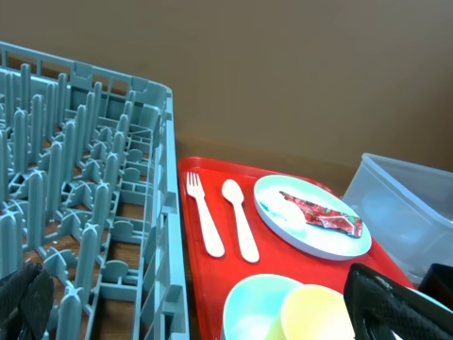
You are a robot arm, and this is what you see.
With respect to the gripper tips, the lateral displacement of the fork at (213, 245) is 1.7 cm to the right.
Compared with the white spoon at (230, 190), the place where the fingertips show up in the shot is lower.
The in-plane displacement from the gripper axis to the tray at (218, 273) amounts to 2.1 cm to the right and 17.0 cm down.
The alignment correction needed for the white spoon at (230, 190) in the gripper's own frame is 4.8 cm to the right and 15.8 cm down.
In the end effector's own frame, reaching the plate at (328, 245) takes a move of 18.1 cm to the right, 20.8 cm down and 26.6 cm forward.
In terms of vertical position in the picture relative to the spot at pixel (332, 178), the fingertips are further down.
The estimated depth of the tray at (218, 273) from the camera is 32.6 cm.
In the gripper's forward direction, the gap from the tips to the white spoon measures 33.2 cm.
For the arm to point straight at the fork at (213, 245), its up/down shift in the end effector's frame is 16.0 cm down.
